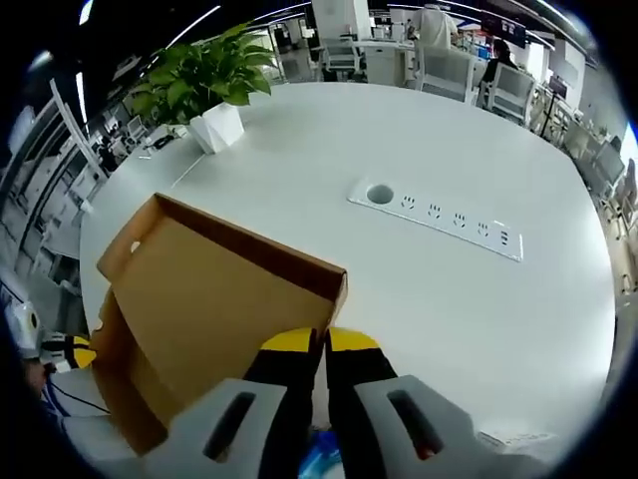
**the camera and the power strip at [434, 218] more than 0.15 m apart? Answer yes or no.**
yes

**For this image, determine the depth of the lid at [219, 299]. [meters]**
Approximately 0.164 m.

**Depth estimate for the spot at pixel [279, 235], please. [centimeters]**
About 29.9 cm from the camera.

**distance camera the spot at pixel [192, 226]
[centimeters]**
I'd say 20.9 cm.

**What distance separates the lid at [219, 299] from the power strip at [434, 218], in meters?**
I'd say 0.285 m.

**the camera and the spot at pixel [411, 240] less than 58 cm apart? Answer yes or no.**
yes

